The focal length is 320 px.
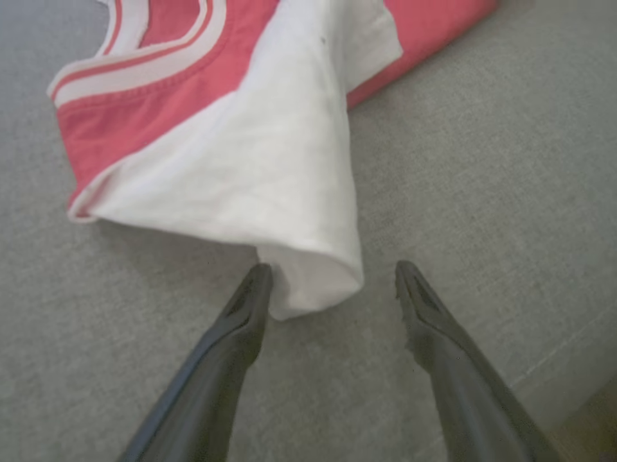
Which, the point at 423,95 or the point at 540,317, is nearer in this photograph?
the point at 540,317

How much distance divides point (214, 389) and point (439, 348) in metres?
0.05

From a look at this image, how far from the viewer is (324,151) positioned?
89 millimetres

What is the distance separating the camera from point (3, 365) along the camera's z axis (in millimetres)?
96

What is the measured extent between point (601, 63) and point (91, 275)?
0.31m

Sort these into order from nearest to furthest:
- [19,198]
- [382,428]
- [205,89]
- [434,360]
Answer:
[434,360]
[382,428]
[19,198]
[205,89]

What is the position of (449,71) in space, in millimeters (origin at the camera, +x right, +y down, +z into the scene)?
(79, -90, 173)

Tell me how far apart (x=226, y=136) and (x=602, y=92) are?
23.0 cm

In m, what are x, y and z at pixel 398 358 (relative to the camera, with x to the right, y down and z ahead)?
(0.032, 0.045, 0.107)

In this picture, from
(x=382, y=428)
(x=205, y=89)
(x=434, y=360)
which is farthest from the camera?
(x=205, y=89)

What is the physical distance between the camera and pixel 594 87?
0.588 ft

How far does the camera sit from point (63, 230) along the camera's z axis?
118 millimetres

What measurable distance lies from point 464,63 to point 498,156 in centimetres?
6.8

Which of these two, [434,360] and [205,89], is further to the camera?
[205,89]

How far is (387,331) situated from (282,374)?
3.9 centimetres

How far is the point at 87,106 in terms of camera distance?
0.14 meters

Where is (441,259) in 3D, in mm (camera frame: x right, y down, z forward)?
(53, 11, 122)

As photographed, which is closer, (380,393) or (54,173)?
(380,393)

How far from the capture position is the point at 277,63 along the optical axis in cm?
9.7

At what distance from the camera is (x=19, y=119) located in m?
0.15

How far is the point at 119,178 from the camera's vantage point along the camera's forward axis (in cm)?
10.8

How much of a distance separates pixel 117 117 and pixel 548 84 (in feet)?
0.75

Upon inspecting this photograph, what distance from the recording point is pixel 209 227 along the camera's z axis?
0.302 feet
